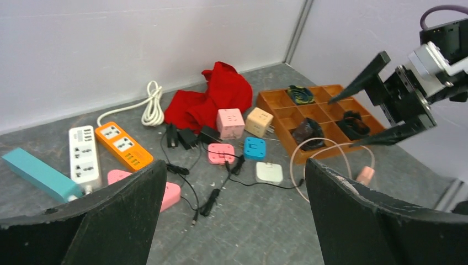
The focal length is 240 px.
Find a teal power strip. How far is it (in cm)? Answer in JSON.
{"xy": [26, 165], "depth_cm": 44.2}
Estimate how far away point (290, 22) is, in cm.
92.2
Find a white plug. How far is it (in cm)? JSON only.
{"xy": [85, 170], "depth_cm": 47.6}
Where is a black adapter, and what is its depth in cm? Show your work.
Position in the image: (187, 137)
Edge pixels: (185, 128), (190, 148)
Apparent size = sqrt((190 - 185)^2 + (148 - 128)^2) = 21 px
Actual size: about 5.3 cm
Distance = focal length * actual size / apparent size = 240 * 5.3 / 21 = 60.6 cm
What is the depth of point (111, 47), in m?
0.58
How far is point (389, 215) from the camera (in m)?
0.07
